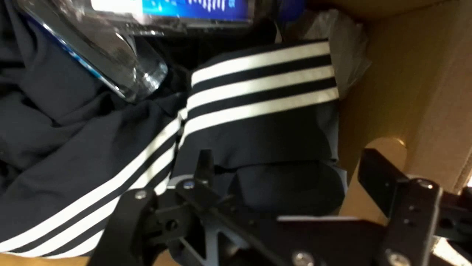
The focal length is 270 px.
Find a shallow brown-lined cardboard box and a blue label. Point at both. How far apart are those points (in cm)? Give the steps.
Shallow brown-lined cardboard box: at (407, 103), depth: about 20.4 cm
Blue label: at (214, 12), depth: about 19.3 cm
Gap in the image plane: about 15.8 cm
Depth gap = 20.4 - 19.3 = 1.1 cm
Total distance = sqrt(gap in the image plane^2 + depth gap^2) = sqrt(15.8^2 + 1.1^2) = 15.8 cm
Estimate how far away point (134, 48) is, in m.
0.277
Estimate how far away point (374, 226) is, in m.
0.095
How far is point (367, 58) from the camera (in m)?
0.274
